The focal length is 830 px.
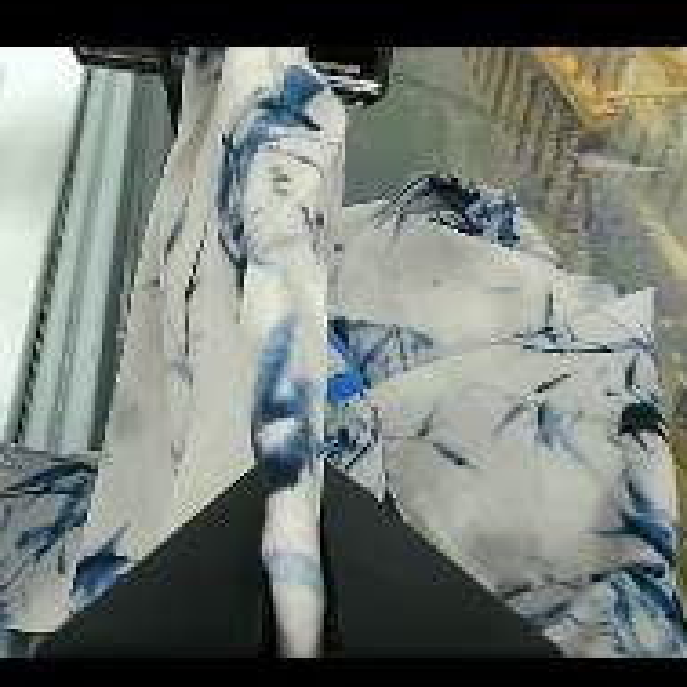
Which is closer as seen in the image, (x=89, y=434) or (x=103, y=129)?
(x=89, y=434)

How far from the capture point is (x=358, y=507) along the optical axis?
12.9 cm

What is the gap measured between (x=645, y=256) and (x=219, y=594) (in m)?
0.526

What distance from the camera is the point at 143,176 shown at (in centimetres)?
60.8

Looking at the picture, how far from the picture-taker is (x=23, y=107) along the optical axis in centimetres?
67.0

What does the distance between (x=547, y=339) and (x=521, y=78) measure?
39.0cm

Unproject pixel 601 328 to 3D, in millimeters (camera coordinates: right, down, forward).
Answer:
(137, -7, 453)

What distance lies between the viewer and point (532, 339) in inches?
17.32

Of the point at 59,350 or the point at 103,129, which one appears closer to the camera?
the point at 59,350

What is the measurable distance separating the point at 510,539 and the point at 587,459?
0.055m

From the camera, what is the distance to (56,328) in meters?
0.487

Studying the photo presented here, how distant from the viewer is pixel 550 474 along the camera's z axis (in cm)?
38.4

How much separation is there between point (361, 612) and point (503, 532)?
0.931 feet

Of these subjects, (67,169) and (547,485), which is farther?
(67,169)

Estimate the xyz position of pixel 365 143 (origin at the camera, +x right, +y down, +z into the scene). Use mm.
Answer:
(17, -156, 665)

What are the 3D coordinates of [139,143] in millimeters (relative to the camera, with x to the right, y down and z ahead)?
(-156, -153, 640)

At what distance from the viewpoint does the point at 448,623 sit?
97mm

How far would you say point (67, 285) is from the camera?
0.516 metres

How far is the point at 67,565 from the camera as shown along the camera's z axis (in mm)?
360

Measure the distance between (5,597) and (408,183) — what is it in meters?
0.328

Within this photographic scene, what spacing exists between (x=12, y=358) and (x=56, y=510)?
5.02 inches
